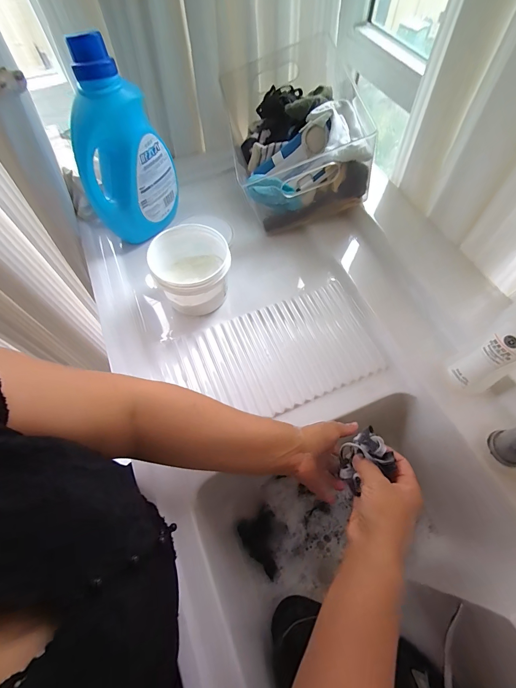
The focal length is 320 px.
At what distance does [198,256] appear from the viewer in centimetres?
56.9

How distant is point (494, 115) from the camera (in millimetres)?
414

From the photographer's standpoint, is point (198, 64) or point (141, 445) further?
point (198, 64)

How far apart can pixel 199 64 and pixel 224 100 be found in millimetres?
86

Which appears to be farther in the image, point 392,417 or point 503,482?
point 392,417

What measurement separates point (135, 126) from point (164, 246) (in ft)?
0.625

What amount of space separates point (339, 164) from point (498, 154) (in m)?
0.224

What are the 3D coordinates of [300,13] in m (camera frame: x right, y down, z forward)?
(0.081, -0.635, 0.607)

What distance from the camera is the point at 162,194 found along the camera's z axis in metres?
0.610

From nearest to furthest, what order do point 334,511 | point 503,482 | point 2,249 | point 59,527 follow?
point 59,527 → point 503,482 → point 334,511 → point 2,249

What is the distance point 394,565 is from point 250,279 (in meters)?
0.591

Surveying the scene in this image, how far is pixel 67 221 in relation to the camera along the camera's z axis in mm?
611

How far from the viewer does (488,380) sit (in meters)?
0.439

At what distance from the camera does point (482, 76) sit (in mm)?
417

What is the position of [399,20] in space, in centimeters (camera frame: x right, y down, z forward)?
(34.2, -78.7, 76.6)

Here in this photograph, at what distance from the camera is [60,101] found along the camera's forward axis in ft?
2.566

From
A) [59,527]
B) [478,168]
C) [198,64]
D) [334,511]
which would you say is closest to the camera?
[59,527]

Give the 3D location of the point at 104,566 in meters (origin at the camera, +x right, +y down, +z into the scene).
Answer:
(-0.106, 0.155, 0.219)

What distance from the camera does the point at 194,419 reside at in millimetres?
362

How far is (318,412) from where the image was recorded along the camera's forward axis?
48.8 centimetres

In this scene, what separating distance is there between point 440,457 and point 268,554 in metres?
0.317

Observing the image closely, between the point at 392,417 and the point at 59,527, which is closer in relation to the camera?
the point at 59,527
